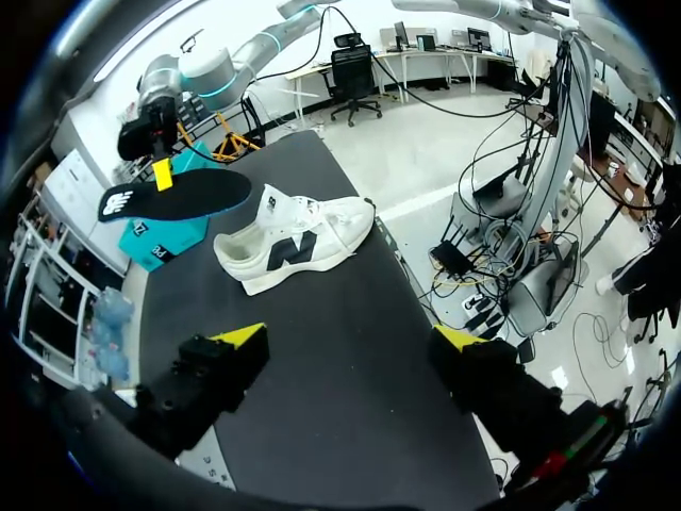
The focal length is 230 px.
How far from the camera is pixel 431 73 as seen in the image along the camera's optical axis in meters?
2.766

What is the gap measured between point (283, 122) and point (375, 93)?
1529mm

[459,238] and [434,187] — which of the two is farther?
[434,187]

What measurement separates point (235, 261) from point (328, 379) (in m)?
0.236

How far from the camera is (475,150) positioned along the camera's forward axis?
67.18 inches

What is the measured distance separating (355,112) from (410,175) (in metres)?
1.585

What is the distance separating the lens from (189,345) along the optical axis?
6.3 centimetres

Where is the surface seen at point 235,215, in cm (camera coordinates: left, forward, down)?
(29.8, 55.2, -9.5)

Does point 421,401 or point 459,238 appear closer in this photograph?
point 421,401

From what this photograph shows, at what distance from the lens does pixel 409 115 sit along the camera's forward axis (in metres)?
2.277

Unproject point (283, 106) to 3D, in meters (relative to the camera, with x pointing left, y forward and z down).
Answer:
(0.911, 2.721, -2.108)

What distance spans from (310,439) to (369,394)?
11.5 cm

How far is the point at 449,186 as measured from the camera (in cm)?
148.9

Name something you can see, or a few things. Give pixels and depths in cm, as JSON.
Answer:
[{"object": "shoe", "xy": [292, 243], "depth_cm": 34.9}, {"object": "insole", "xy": [176, 198], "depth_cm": 21.8}]

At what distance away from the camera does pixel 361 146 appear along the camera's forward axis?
203.0 centimetres

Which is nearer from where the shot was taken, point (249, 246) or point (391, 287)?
point (391, 287)

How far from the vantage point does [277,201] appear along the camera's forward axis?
12.31 inches

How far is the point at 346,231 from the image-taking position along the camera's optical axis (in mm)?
370
